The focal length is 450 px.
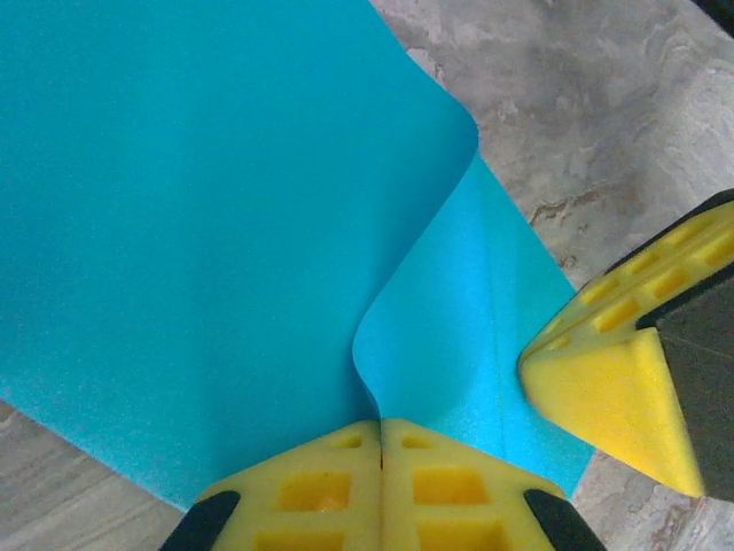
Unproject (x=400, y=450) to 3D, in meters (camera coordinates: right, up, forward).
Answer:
(0.005, -0.029, 0.075)

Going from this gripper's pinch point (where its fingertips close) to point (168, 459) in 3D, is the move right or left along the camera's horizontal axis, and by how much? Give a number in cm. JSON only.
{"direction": "left", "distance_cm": 3.6}

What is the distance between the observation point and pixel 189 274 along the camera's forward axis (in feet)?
0.259

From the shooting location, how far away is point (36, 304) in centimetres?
6.8

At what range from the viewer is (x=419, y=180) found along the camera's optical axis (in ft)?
0.336

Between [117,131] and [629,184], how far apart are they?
0.143 meters

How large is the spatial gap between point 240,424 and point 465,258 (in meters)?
0.061

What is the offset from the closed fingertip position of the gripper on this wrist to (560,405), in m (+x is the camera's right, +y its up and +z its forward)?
(0.043, 0.004, 0.013)

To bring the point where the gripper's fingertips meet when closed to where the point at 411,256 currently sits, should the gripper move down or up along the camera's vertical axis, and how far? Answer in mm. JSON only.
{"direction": "up", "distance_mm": 39}

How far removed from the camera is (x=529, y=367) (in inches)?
4.38

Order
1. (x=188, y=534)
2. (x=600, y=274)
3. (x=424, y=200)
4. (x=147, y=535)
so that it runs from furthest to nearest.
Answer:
(x=600, y=274) > (x=424, y=200) > (x=147, y=535) > (x=188, y=534)

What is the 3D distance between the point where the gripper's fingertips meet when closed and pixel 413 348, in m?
0.022

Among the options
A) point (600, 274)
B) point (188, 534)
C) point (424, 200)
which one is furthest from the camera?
point (600, 274)

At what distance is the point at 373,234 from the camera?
9.7cm

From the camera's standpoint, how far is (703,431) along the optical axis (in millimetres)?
81

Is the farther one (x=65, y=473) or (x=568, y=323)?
(x=568, y=323)

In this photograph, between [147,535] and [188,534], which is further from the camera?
[147,535]

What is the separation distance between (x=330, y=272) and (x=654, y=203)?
121 mm

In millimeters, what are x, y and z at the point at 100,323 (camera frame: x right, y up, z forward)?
(-44, -8, 72)

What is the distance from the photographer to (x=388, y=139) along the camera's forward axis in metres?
0.099

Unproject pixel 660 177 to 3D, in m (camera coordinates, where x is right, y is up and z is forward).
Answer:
(0.098, 0.034, 0.152)

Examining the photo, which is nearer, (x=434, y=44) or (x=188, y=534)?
(x=188, y=534)

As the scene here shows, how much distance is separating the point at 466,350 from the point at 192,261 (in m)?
0.063

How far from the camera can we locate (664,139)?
0.154m

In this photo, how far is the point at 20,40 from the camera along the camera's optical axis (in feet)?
0.222

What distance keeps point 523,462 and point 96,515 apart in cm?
9.5

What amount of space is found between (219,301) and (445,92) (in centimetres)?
7.0
